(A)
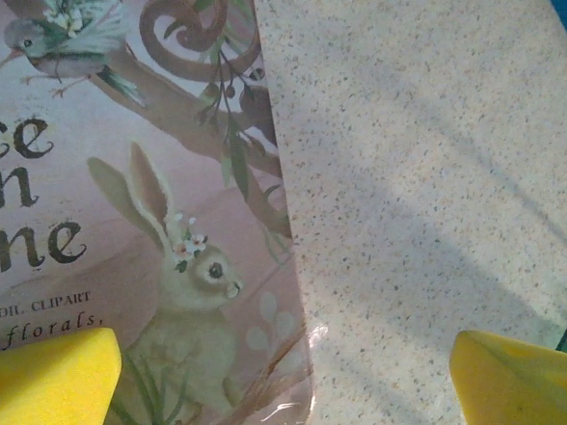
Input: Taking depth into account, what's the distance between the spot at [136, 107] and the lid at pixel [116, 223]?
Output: 3.4 centimeters.
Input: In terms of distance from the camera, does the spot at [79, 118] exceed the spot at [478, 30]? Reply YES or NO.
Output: NO.
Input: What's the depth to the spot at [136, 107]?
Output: 10.8 centimeters.
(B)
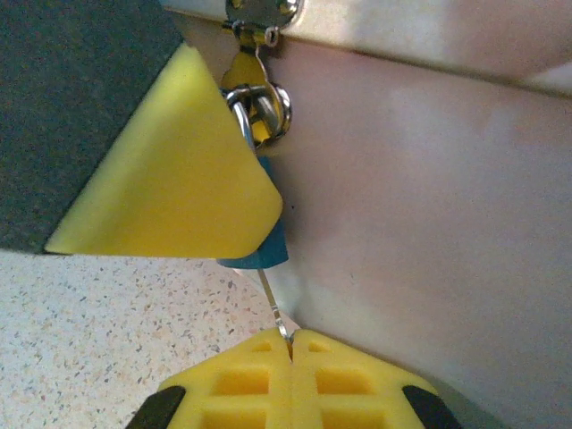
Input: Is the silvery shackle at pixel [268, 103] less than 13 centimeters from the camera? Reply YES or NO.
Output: YES.
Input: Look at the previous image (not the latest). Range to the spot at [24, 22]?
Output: 9.8 centimeters.
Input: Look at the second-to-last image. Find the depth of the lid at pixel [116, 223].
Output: 10.3 centimeters.
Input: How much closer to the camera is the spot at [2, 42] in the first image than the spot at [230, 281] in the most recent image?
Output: 11.6 centimeters.
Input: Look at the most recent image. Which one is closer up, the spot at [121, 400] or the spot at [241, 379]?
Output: The spot at [241, 379].
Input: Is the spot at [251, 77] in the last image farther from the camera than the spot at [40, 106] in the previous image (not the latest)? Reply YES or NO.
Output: NO.
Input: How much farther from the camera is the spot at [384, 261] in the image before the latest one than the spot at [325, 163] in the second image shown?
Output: 17.8 centimeters.
